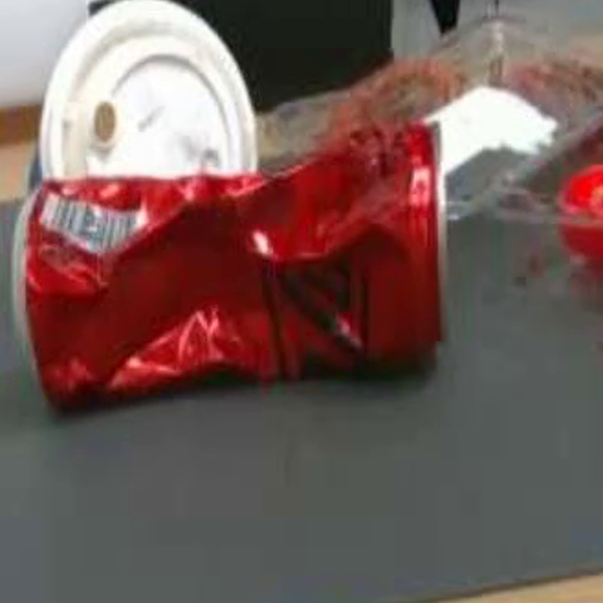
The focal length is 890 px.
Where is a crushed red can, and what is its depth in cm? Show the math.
Position in the image: (154, 283)
Edges: (14, 292), (442, 243)
Size in pixels = √((442 - 14)² + (292 - 243)²) = 431 px
Physical size ≈ 12.9 cm
Distance = focal length · physical size / size in pixels = 890 · 12.9 / 431 = 26.6 cm
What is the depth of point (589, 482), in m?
0.23
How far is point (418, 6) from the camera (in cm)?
236.8
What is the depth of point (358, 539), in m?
0.22
